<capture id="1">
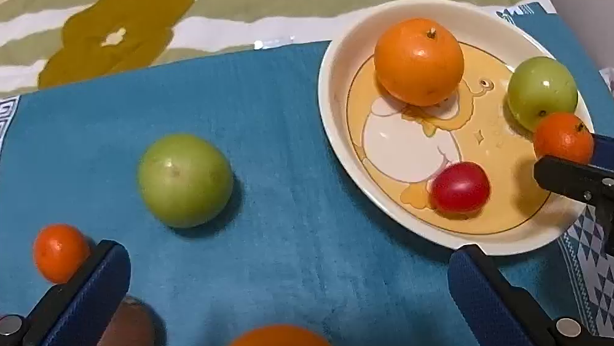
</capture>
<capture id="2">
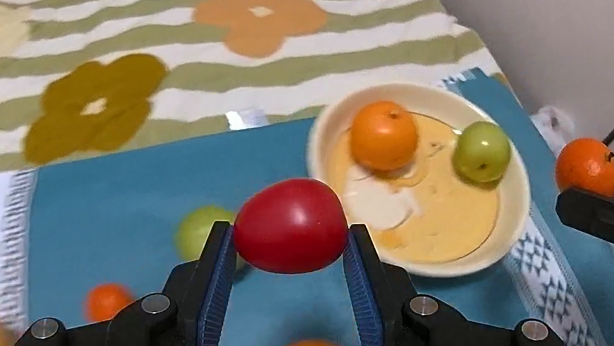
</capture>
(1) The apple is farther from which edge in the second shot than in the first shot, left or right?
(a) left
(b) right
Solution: a
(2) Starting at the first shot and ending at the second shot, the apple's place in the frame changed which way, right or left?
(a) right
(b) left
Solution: a
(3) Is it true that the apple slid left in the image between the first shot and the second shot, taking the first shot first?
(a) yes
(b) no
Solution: b
